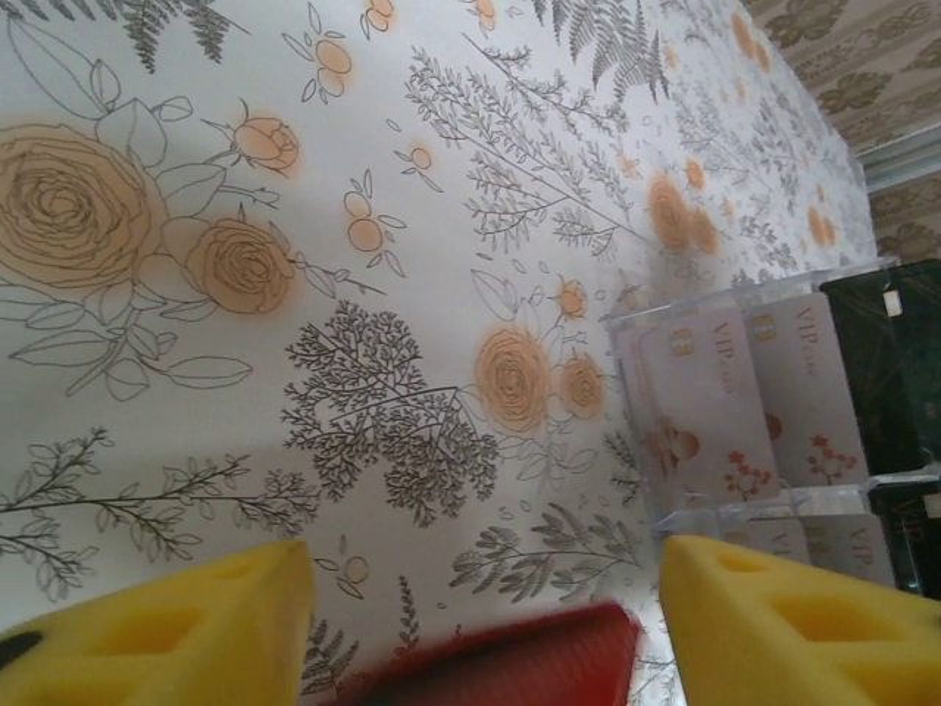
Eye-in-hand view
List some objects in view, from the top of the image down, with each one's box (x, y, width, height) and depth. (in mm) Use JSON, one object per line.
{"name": "clear plastic card holder", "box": [604, 257, 290, 268], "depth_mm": 258}
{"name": "white VIP card", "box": [744, 293, 123, 194], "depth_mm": 253}
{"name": "white VIP card", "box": [618, 309, 161, 204], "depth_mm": 255}
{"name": "white VIP card", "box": [800, 513, 95, 74], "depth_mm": 247}
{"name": "white VIP card", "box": [725, 518, 87, 47], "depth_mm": 246}

